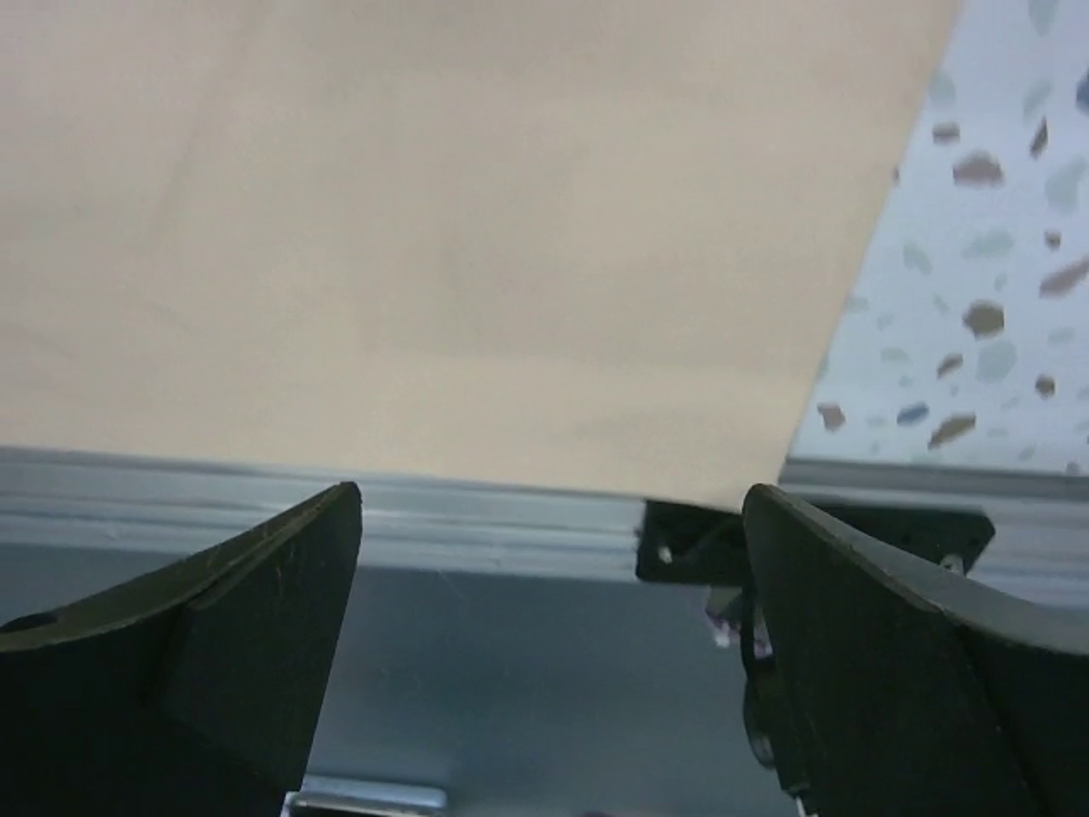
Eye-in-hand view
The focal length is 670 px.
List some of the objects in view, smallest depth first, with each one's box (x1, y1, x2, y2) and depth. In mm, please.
1. beige paper sheet: [0, 0, 955, 502]; 282 mm
2. silver metal rail: [0, 448, 1089, 606]; 402 mm

